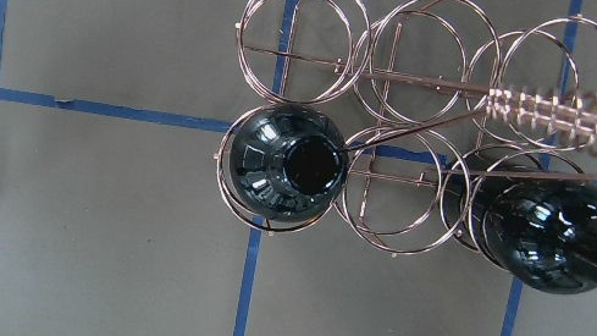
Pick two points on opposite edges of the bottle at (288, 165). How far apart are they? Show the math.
True span ≈ 7.0 cm
Edge pixels: (288, 104), (288, 221)
Apparent span = 221 − 104 = 117 px
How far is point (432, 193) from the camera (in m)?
0.494
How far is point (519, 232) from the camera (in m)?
0.339
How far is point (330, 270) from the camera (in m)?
0.505
